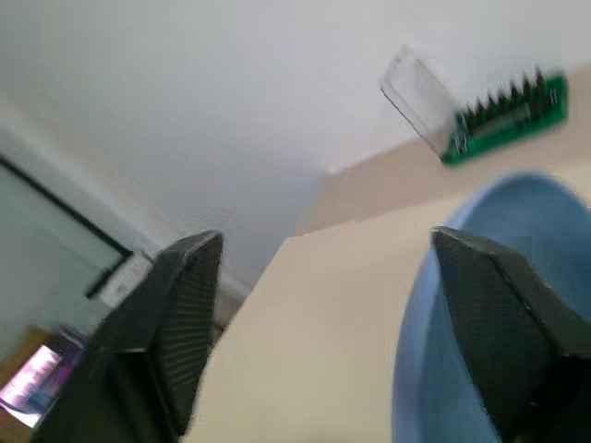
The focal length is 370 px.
Prompt: Report the depth value at the point at <116, 315>.
Response: 6 cm

Prompt: How far away does the point at <480, 145> sit from the point where this was shot?
Response: 49 cm

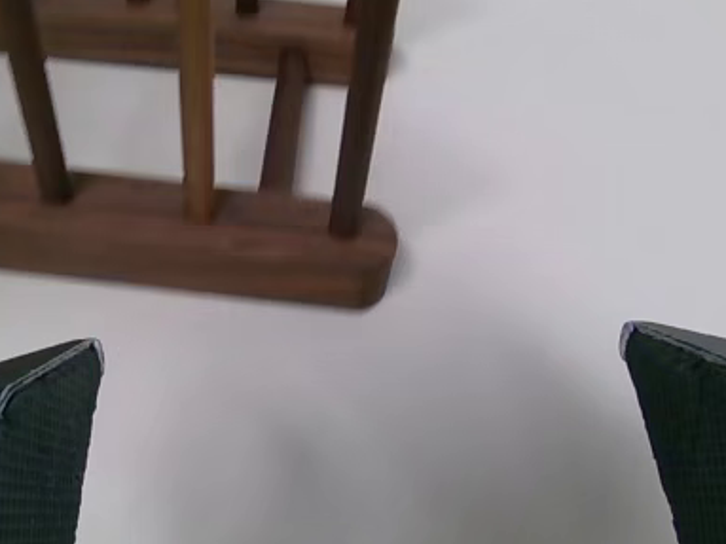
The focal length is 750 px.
Prompt: Report the depth value at the point at <232, 501>.
Response: 15 cm

Prompt: How far away does the point at <366, 262> sit from the point where this was shot?
Response: 19 cm

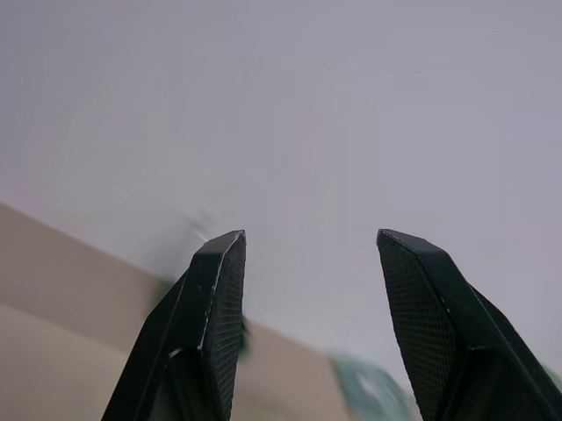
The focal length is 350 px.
Prompt: Report the depth value at the point at <351, 389>.
Response: 60 cm

Prompt: How far away does the point at <219, 260> sit from the point where this was shot?
Response: 7 cm

